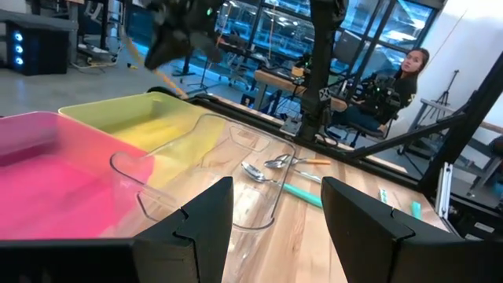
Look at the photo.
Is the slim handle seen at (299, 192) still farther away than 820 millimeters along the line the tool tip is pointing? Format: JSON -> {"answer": false}
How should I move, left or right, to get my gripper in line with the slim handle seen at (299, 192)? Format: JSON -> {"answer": "right"}
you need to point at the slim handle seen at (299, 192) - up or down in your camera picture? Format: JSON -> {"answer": "down"}
